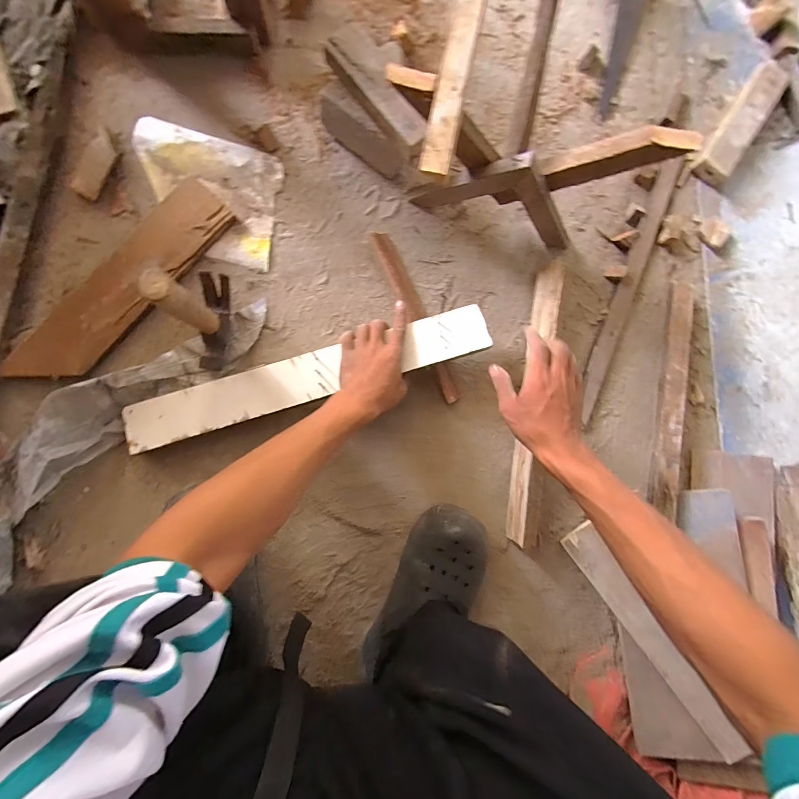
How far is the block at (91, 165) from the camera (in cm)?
50.8
